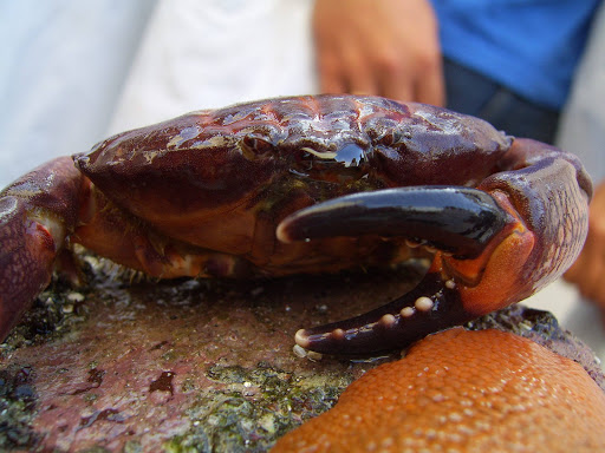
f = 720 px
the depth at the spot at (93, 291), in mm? 211 millimetres
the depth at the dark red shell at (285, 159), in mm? 175 millimetres
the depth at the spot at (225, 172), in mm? 175 millimetres
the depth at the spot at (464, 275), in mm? 165 millimetres
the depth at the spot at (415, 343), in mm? 173 millimetres
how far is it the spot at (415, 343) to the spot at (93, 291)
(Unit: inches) 4 inches
